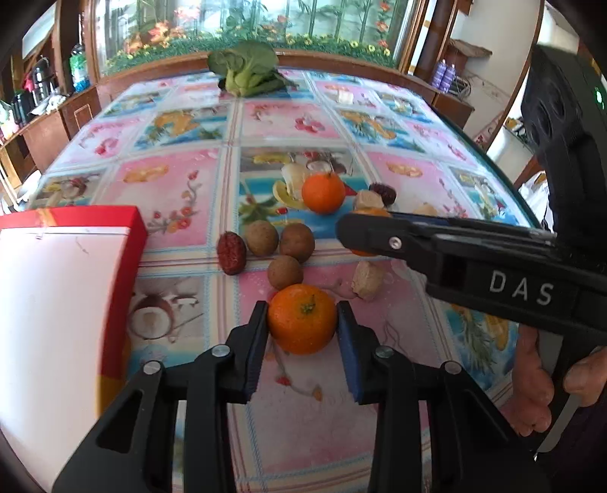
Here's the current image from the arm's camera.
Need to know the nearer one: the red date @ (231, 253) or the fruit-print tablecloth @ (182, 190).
The red date.
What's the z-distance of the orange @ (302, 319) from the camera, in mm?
Roughly 102 millimetres.
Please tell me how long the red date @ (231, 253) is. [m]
Roughly 0.028 metres.
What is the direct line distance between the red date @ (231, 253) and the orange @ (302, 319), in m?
Roughly 0.062 metres.
